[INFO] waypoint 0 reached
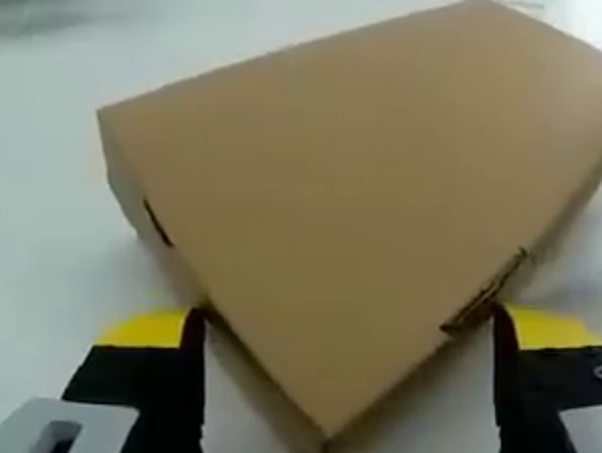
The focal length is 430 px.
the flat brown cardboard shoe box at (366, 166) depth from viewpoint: 13.9 cm.
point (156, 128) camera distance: 15.2 cm.
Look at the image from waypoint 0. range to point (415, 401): 19.5 cm.
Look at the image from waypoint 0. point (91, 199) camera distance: 24.8 cm.
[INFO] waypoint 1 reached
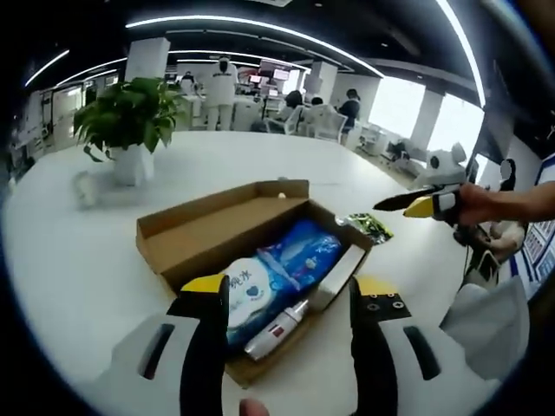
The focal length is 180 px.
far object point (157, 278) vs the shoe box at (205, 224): The shoe box at (205, 224).
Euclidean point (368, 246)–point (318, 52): 638.1 cm.
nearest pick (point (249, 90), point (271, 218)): Point (271, 218).
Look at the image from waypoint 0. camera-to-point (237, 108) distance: 15.6 cm.
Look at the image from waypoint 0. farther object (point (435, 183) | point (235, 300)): Point (435, 183).
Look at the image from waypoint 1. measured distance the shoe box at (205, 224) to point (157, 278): 13.5 cm.
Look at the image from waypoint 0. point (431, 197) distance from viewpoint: 13.2 cm.
